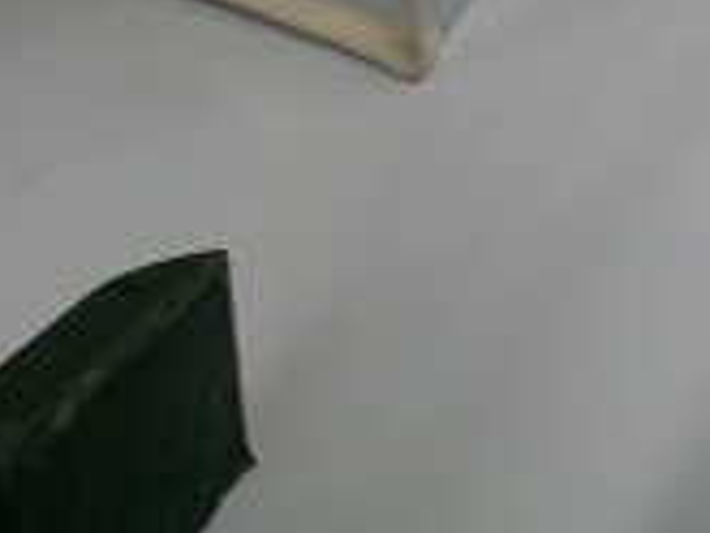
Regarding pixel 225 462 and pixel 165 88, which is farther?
pixel 165 88

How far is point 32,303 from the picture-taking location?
21.7cm

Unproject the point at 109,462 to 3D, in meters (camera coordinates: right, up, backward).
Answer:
(-0.018, -0.015, -0.077)

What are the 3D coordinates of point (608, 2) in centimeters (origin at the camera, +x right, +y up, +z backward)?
(7.1, 7.4, -25.1)

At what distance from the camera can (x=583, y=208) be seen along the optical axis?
0.707 ft

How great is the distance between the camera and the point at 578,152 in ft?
0.736

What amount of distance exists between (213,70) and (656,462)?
0.482ft

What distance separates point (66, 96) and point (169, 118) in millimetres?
27

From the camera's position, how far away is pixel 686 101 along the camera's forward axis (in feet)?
0.755

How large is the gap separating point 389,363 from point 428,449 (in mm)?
21

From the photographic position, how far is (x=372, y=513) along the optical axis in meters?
0.184

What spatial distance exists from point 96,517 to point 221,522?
11.5 centimetres

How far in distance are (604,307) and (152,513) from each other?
0.454ft

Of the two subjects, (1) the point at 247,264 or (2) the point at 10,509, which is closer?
(2) the point at 10,509

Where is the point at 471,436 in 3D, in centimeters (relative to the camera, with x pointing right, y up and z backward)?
(2.4, -3.4, -19.0)

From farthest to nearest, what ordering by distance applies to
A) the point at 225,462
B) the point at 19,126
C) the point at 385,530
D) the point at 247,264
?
the point at 19,126, the point at 247,264, the point at 385,530, the point at 225,462

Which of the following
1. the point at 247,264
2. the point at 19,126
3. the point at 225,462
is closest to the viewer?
the point at 225,462

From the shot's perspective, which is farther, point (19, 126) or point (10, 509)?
point (19, 126)

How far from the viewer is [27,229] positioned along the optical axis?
227mm

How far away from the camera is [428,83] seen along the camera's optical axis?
9.45 inches

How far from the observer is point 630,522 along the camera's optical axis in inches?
6.94

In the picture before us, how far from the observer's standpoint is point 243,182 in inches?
9.00

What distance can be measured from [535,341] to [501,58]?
84 millimetres
